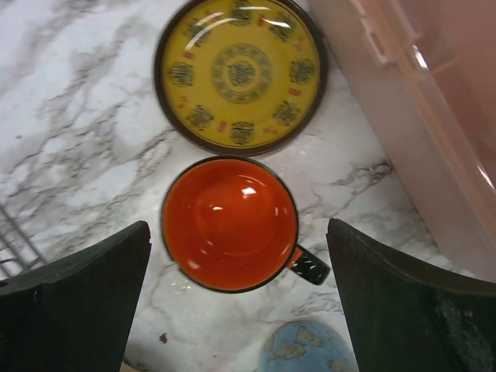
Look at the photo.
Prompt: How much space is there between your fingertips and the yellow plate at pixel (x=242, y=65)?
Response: About 18.2 cm from the yellow plate.

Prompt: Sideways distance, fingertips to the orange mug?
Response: 1.2 cm to the left to line up with the orange mug.

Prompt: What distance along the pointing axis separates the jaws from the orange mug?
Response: About 7.6 cm, forward only.

